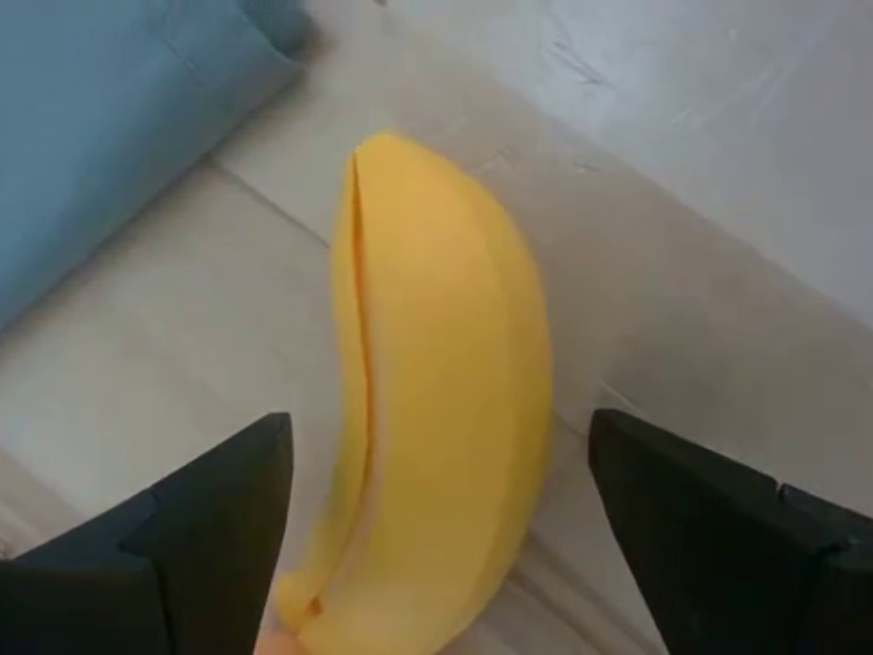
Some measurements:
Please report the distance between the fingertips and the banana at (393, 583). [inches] 1.1in
